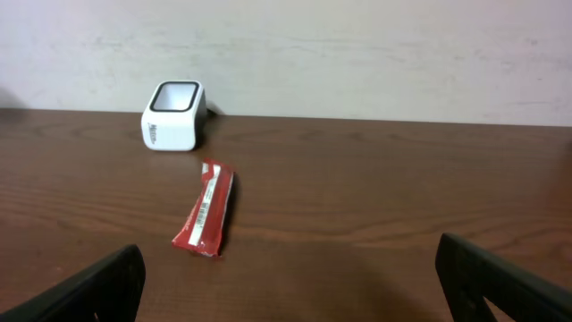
1. Say the depth of the surface at (194, 283). Round it.
27 cm.
2. Which one is deeper in the image, the surface at (255, 115) or the surface at (337, 31)?
The surface at (255, 115).
3. Estimate how far from the lens the surface at (512, 20) is. Round it.
50 cm.
4. Quick one: depth of the surface at (466, 205)? Round it.
38 cm.
5. Pick the farther one: the surface at (302, 231) or the surface at (463, 268).
The surface at (302, 231).
